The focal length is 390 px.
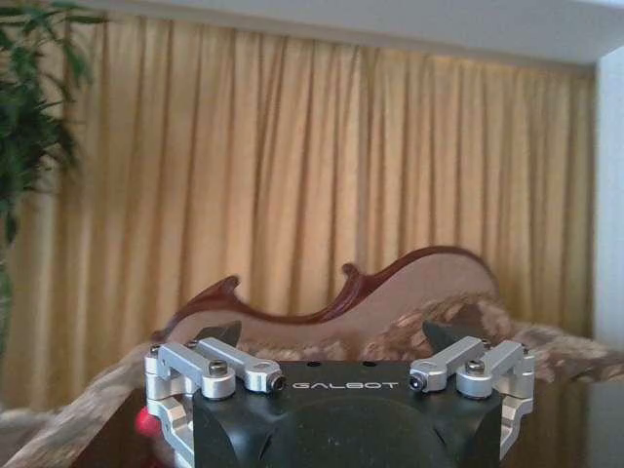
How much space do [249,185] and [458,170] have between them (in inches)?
54.43

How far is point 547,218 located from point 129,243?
272.4 cm

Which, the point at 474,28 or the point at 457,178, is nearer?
the point at 474,28

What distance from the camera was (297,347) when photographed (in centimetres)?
160.6

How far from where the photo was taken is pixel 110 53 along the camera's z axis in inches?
85.18

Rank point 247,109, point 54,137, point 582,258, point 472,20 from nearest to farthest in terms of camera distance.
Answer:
1. point 54,137
2. point 472,20
3. point 247,109
4. point 582,258

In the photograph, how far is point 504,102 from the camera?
2.63 m

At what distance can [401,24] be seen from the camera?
2.07 metres

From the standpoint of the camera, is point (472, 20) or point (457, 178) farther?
point (457, 178)

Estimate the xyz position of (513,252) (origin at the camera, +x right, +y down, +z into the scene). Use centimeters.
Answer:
(135.9, 8.9, 259.9)

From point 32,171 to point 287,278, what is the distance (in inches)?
53.40

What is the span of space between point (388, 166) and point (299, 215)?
0.66 meters

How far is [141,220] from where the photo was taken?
2181mm

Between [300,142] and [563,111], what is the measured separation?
1.90m

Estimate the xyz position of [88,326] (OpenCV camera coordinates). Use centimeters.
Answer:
(-123.3, 47.8, 209.2)

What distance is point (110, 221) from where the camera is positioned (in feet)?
7.06

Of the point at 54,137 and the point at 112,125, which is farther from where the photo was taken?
the point at 112,125

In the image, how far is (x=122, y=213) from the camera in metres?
2.16

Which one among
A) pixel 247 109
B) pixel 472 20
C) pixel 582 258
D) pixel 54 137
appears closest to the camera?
pixel 54 137

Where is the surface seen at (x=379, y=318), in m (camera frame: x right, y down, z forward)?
(0.309, 0.369, 1.787)

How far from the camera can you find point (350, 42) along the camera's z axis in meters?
2.40

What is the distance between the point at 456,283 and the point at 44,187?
2.19m

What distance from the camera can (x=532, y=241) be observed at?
2.62 metres
